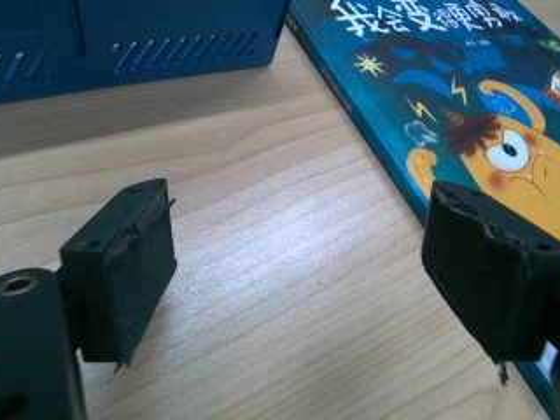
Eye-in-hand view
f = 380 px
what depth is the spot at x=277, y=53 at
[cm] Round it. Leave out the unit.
20
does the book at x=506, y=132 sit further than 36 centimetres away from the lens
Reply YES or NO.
NO
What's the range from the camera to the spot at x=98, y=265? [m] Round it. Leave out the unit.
0.07
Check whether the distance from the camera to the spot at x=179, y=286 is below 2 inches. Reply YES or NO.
NO
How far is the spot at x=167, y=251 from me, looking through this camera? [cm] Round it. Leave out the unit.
10
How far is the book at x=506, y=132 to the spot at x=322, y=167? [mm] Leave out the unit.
113
